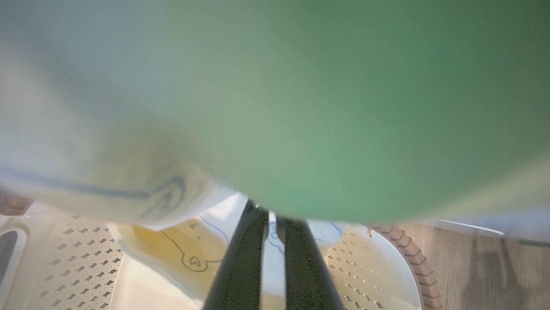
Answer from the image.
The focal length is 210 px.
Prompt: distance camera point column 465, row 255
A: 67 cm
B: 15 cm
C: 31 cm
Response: C

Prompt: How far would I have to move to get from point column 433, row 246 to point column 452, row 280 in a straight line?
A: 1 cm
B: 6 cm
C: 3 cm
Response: B

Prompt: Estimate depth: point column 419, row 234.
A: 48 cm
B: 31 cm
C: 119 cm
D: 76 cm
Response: B

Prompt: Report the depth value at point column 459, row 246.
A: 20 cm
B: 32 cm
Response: B

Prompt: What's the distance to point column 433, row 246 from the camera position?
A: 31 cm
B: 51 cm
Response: A

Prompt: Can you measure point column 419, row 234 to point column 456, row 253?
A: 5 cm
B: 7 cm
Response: B

